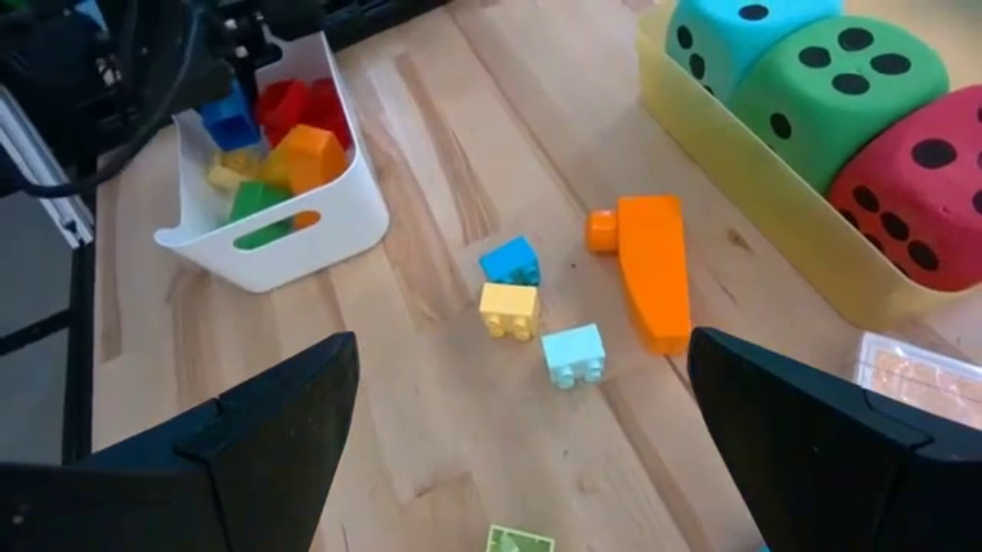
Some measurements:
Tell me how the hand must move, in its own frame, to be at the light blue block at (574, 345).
It's 0.037 m to the right, 0.078 m down and 0.147 m forward in the gripper's frame.
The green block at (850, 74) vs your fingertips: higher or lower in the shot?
The green block at (850, 74) is higher in the shot.
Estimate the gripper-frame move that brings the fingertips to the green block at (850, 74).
In the tool frame, the offset from the fingertips to the green block at (850, 74) is 0.184 m to the right, 0.062 m up and 0.190 m forward.
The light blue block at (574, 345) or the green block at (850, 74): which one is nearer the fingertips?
The light blue block is the closer one.
